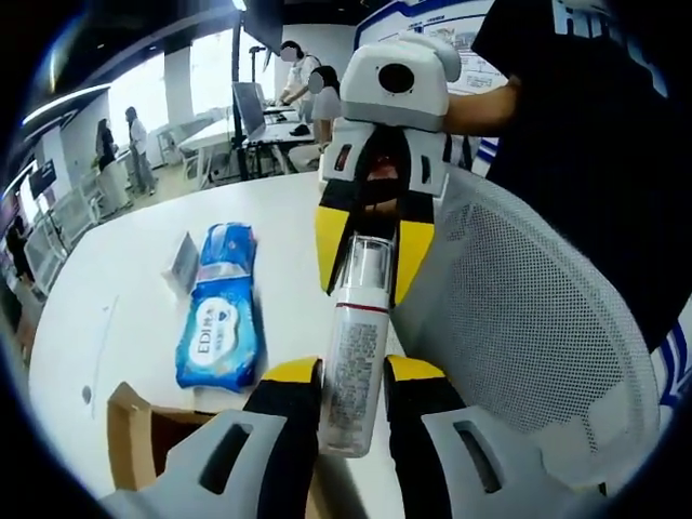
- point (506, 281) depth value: 20.5 cm
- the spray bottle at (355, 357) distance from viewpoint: 10.1 cm
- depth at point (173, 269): 29.5 cm
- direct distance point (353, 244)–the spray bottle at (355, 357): 6.1 cm
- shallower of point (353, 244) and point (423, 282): Point (353, 244)
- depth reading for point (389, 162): 17.8 cm
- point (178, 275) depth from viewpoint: 30.9 cm
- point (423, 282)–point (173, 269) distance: 39.8 cm
